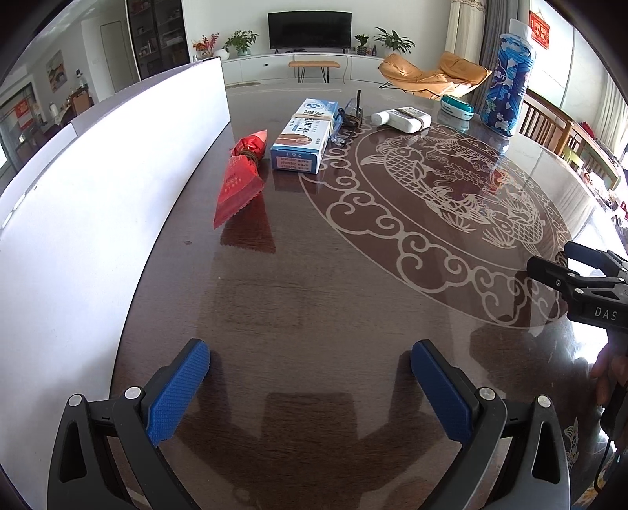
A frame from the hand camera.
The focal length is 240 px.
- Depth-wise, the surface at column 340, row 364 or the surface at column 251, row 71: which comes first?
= surface at column 340, row 364
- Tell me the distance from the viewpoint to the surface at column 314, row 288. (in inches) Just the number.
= 5.3
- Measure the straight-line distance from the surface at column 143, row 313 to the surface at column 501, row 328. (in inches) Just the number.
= 9.0
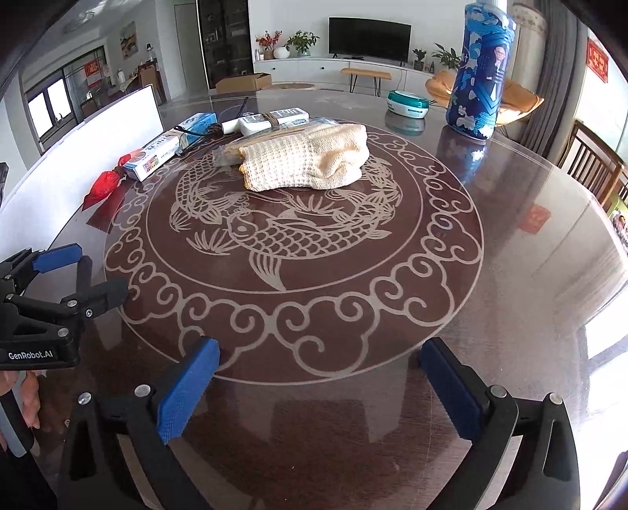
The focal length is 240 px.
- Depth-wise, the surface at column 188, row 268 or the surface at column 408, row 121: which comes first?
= surface at column 188, row 268
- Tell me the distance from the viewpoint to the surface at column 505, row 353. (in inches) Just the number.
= 4.2
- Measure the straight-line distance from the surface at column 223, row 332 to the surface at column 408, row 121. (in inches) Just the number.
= 14.7
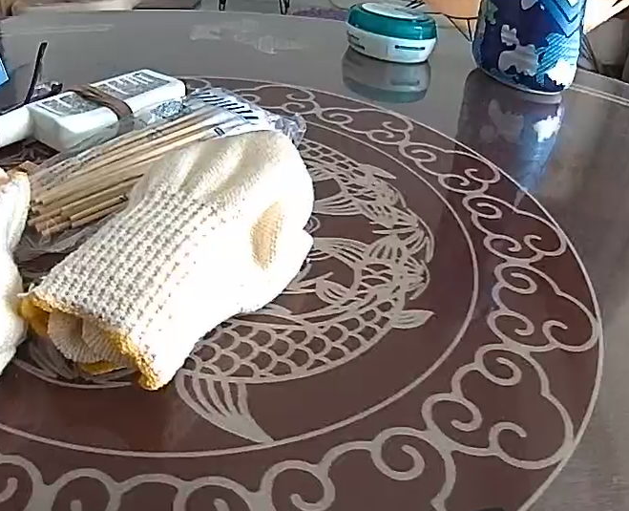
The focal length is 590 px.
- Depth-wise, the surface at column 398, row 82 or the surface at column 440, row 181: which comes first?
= surface at column 440, row 181
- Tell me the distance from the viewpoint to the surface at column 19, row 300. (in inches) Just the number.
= 6.3
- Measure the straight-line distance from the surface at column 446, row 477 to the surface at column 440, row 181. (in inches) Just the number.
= 6.8
